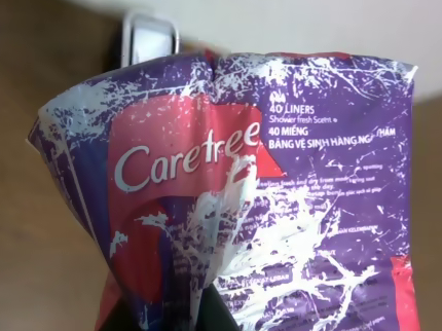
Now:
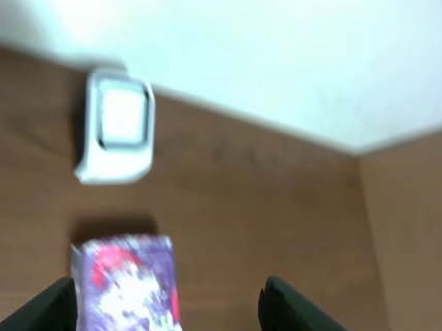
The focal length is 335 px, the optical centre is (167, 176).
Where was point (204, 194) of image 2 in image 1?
hidden
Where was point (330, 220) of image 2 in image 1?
hidden
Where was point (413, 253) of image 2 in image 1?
[430, 201]
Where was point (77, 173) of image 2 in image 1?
hidden
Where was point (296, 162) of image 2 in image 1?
hidden
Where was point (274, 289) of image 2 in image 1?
on the gripper
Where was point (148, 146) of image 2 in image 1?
hidden
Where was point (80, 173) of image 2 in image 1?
hidden
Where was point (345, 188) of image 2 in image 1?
hidden
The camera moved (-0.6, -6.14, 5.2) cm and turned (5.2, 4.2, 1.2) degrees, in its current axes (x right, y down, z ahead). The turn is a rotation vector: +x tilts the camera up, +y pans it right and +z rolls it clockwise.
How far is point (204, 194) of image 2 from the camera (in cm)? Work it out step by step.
In image 1: hidden, so can't triangulate
Depth by eye ≈ 56.5 cm
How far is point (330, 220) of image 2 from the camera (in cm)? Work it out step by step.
In image 1: hidden, so can't triangulate
Depth by eye ≈ 78.8 cm
